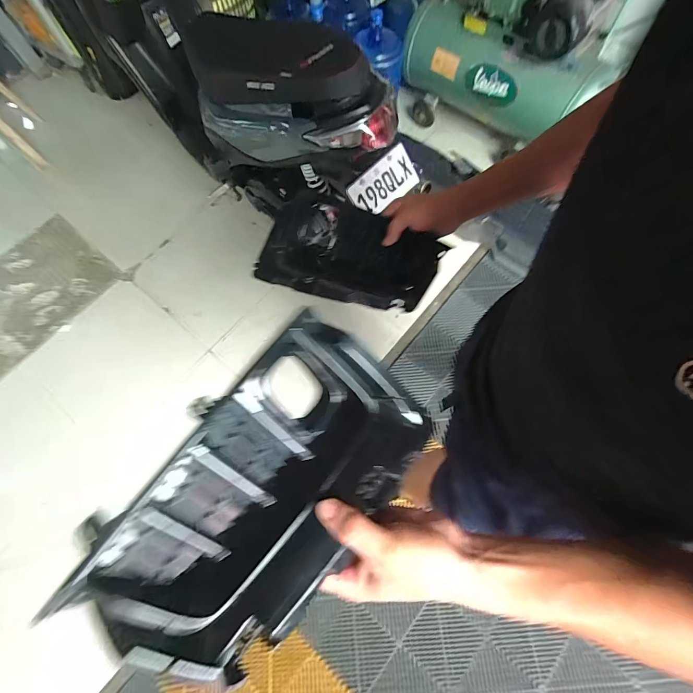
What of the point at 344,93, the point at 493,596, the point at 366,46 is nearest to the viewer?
the point at 493,596

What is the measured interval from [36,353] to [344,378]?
5.816 feet

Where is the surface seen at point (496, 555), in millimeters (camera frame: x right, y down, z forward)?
(122, 171, 287)

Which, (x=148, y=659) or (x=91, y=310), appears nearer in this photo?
(x=148, y=659)

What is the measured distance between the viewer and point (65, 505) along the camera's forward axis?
1431 millimetres

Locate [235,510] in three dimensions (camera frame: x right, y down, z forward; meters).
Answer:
(-0.090, 0.132, 0.283)

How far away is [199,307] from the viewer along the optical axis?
1578mm

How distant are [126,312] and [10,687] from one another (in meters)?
1.369

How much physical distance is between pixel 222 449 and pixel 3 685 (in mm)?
1621

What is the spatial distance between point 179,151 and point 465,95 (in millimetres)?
1579

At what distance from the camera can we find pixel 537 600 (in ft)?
0.887

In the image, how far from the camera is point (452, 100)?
1.579 meters

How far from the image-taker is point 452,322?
147.1 centimetres

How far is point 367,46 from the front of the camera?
1480 millimetres

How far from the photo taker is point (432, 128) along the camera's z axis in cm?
178.8

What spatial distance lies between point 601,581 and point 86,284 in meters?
2.038

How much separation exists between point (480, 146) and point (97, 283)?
6.439 ft

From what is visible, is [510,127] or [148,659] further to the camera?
[510,127]

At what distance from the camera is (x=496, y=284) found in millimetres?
1512

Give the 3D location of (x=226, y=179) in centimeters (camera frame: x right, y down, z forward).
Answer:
(-44.3, -61.8, 129.9)

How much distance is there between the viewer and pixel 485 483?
1.697 ft

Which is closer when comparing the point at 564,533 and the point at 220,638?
the point at 220,638

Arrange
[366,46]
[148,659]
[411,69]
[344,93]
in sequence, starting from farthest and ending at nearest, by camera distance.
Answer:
1. [411,69]
2. [366,46]
3. [344,93]
4. [148,659]
